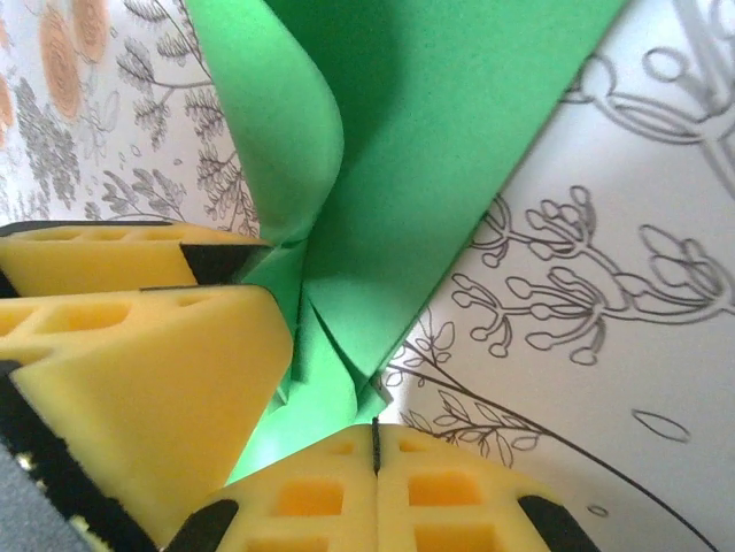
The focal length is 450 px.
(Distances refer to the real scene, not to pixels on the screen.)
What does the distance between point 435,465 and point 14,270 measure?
96 mm

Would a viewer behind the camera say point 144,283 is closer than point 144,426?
No

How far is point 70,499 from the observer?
50 millimetres

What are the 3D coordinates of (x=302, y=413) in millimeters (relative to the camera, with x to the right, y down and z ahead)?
(-18, 35, 115)

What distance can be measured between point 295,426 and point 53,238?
0.075m

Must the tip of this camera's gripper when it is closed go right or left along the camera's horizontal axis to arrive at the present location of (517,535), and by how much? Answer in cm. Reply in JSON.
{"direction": "right", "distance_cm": 1.7}

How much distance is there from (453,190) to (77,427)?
0.200ft

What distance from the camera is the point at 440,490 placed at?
7.2cm

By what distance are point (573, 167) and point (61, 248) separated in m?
0.102

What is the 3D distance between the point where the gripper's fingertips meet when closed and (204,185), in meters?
0.086

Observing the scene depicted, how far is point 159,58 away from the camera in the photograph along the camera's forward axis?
0.128 metres

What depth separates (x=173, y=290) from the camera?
2.73 inches

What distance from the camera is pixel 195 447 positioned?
60 mm

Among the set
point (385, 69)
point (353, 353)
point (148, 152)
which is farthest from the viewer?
point (148, 152)

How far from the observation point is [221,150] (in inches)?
4.66

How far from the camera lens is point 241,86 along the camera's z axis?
0.081 m

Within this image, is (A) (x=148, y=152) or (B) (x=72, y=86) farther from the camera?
(B) (x=72, y=86)

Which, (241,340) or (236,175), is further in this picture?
(236,175)

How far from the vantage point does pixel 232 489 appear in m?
0.066

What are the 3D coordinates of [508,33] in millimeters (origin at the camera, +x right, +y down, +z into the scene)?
(19, -34, 63)

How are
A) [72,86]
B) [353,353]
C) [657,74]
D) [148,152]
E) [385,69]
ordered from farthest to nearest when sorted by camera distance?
1. [72,86]
2. [148,152]
3. [353,353]
4. [385,69]
5. [657,74]

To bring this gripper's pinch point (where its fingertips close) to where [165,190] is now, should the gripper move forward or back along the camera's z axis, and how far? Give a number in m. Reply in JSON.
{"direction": "forward", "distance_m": 0.051}

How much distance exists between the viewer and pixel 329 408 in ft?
0.354

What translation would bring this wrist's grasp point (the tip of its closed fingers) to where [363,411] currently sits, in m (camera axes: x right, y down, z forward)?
(-0.003, -0.005, 0.009)

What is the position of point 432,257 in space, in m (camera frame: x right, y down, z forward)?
(0.011, -0.003, 0.081)
